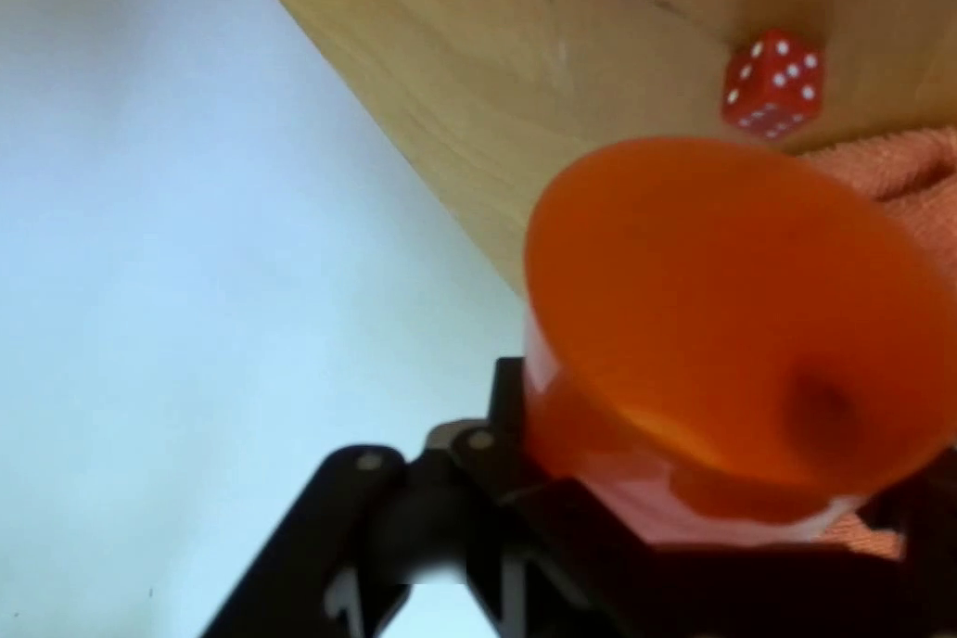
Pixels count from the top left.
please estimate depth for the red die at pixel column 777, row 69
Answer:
Approx. 13.9 centimeters.
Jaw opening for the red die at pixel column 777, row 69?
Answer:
Approx. 2.0 centimeters.
